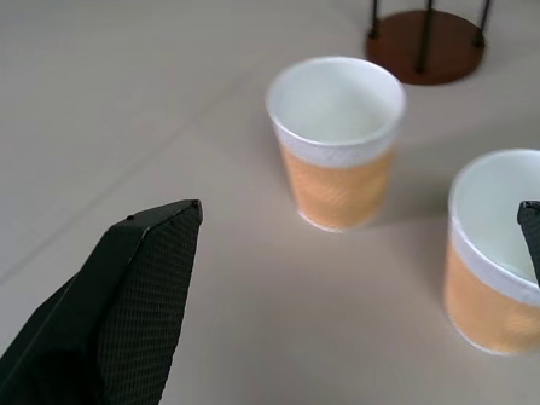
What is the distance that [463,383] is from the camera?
23.8 centimetres

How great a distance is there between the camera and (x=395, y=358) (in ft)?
0.83

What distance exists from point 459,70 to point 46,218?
33.3cm

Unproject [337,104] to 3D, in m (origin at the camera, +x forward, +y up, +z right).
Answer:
(0.279, 0.058, 0.040)

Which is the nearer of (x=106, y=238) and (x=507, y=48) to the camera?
(x=106, y=238)

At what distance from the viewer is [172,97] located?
0.41 m

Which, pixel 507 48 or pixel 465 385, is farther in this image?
pixel 507 48

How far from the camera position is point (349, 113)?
28.1 centimetres

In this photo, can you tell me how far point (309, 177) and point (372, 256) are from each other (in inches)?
2.83

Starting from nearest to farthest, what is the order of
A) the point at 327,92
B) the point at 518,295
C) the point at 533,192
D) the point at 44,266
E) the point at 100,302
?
the point at 100,302
the point at 518,295
the point at 533,192
the point at 327,92
the point at 44,266

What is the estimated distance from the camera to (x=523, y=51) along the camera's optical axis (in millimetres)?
382

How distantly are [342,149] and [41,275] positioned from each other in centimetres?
21.9

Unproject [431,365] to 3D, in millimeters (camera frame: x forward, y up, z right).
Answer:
(246, -85, 85)

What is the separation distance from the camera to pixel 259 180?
33.8cm

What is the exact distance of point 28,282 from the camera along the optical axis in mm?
322

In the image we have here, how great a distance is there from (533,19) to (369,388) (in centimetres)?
35.8

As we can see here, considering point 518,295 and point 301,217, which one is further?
point 301,217

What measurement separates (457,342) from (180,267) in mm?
205

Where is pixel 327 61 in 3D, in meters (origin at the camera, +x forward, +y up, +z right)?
(0.267, 0.081, 0.033)

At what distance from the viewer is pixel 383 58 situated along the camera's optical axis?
0.39 meters

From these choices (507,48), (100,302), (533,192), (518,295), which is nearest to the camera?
(100,302)

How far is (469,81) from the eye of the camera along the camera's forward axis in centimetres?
36.7

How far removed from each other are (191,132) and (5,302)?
0.562 ft
